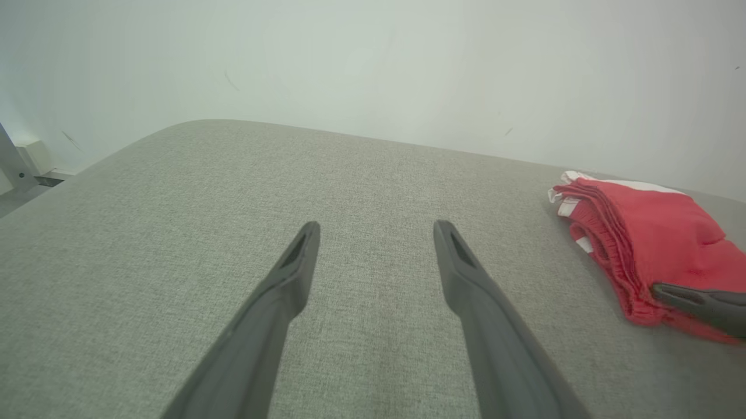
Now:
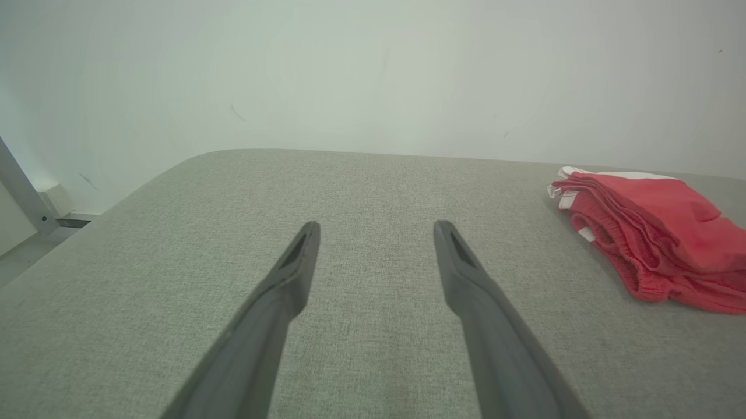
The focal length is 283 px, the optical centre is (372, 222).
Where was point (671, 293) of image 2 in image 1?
[664, 317]
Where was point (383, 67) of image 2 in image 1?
[389, 46]
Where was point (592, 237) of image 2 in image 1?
[590, 249]
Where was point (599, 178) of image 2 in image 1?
[603, 187]
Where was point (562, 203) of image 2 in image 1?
[561, 210]
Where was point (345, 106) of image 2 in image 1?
[346, 84]
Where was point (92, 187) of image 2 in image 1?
[74, 146]
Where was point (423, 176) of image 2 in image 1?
[420, 167]
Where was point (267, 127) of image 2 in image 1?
[261, 99]
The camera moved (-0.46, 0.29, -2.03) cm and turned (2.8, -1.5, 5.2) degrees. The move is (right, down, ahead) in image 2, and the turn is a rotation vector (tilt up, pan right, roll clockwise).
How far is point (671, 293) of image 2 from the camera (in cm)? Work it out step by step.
In image 1: (664, 317)
Lens distortion: too large to triangulate
Estimated depth ≈ 20.9 cm
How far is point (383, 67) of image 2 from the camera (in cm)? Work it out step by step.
In image 1: (389, 46)
Lens distortion: small
Corrected for the turn = (389, 46) rotated by (-2.8, 1.5, -5.2) degrees = (381, 63)
Disparity in y = 63 - 67 = -4 px, too small to triangulate
Estimated depth ≈ 56.1 cm
